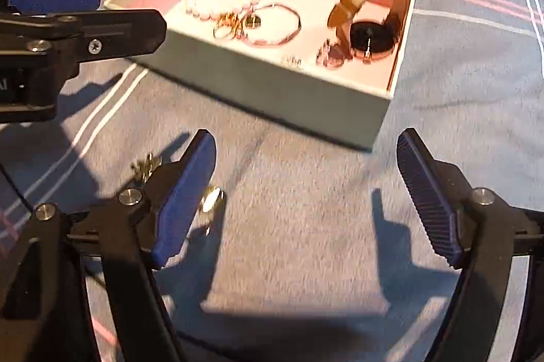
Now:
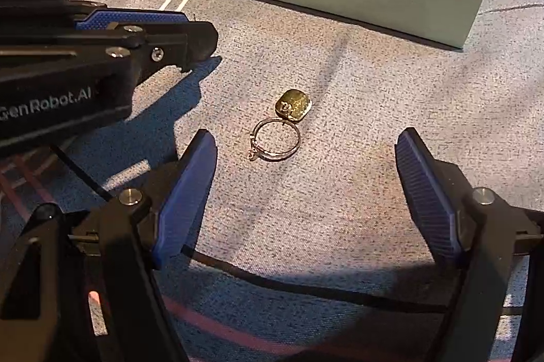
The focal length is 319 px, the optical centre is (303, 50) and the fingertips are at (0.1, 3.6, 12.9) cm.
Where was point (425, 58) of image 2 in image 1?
[332, 160]
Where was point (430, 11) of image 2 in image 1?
[339, 121]
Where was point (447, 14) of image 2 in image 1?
[354, 123]
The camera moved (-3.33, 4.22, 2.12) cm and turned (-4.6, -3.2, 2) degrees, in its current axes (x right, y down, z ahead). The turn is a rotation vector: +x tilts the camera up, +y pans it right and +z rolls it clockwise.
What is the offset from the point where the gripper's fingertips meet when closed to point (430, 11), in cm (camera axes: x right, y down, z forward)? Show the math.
In image 1: (339, 121)
Lens distortion: small
Corrected for the turn = (339, 121) rotated by (4.6, 3.2, -2) degrees = (359, 93)
Parallax in y = 93 - 11 = 82 px
Pixels from centre = 93 - 50 = 43 px
Depth = (focal length · move down - pixels from centre · move ahead) / parallax = (319 · 4.22 - 43 · 2.12) / 82 = (1346.18 - 91.16) / 82 = 1255.02 / 82 = 15.3 cm
Right of the camera ≈ 6.5 cm
Down from the camera ≈ -2.0 cm
From the fingertips = (right, down, depth) - fingertips = (6.5, -2.0, 15.3) - (0.1, 3.6, 12.9) = (6.4, -5.6, 2.4) cm
Between the fingers? no
